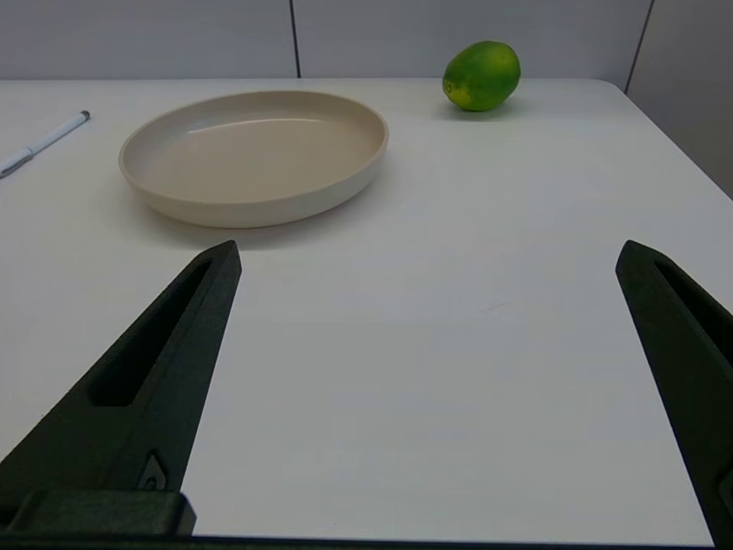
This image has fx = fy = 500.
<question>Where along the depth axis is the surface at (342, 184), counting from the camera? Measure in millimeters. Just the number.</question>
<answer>324</answer>
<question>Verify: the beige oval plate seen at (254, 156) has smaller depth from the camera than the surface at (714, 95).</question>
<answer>Yes</answer>
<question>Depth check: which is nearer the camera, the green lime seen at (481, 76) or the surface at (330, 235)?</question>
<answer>surface at (330, 235)</answer>
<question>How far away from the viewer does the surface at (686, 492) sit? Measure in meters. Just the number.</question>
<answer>0.184</answer>
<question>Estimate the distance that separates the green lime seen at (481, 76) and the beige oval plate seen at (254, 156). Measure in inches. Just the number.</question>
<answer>8.6</answer>
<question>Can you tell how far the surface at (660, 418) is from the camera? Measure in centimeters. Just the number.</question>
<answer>20.9</answer>
